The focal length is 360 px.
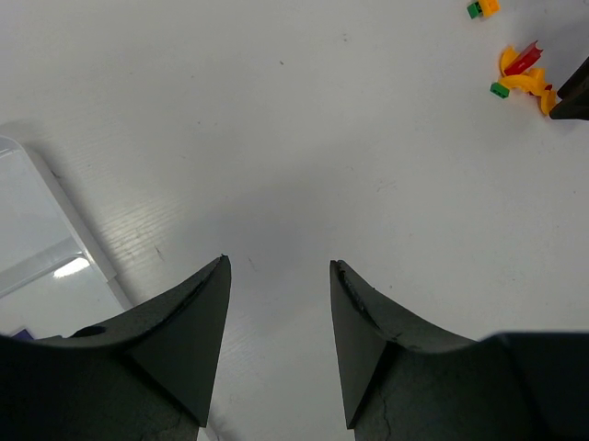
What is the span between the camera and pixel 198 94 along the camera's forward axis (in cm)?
34.3

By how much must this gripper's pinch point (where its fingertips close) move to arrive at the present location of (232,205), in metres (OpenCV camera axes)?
(-0.053, -0.035, 0.202)

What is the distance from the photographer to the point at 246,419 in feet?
1.157

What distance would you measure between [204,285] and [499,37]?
20.67 inches

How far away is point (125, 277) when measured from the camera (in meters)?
0.321

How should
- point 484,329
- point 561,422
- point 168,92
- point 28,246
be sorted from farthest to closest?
point 484,329, point 168,92, point 28,246, point 561,422

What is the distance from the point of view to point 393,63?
1.346 feet

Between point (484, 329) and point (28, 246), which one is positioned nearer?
point (28, 246)

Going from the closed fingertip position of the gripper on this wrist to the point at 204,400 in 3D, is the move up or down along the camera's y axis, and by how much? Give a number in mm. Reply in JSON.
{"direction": "down", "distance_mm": 38}

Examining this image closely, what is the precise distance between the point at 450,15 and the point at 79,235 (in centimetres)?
47.6

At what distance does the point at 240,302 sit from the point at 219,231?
72mm

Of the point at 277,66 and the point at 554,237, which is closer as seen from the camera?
the point at 277,66

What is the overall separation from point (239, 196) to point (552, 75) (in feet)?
1.522

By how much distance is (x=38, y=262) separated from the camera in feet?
0.976

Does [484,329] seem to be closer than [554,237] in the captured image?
Yes

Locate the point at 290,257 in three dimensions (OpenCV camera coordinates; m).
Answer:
(-0.003, 0.036, 0.369)

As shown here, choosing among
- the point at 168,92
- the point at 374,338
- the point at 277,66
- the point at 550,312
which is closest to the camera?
the point at 374,338

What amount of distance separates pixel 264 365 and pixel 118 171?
231 millimetres

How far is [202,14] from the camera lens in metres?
0.345

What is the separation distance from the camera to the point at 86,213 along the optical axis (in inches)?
12.28

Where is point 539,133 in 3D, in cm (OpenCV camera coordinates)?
(33.2, -12.0, 47.9)

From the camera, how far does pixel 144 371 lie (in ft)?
0.221

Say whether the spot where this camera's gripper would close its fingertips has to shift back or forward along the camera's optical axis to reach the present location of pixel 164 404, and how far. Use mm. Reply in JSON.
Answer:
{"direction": "back", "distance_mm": 71}

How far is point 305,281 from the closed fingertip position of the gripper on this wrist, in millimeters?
229

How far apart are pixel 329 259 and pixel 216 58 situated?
0.758 ft

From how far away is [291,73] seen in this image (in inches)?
14.65

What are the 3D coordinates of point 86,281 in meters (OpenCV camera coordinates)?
(-0.179, 0.051, 0.308)
